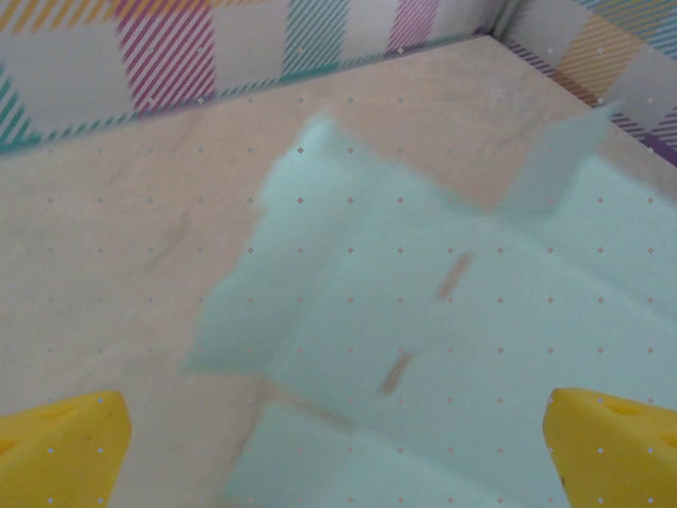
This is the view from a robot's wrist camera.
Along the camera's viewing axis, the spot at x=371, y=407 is 16.8cm out.
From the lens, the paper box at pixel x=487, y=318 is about 16.1cm away.
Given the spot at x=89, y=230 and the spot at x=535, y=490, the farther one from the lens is the spot at x=89, y=230.
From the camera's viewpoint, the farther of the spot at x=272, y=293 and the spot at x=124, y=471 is the spot at x=124, y=471.
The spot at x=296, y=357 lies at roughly 16.4cm from the camera.
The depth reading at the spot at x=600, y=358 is 16.5cm.
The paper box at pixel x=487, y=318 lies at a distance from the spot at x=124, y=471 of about 21.1cm.
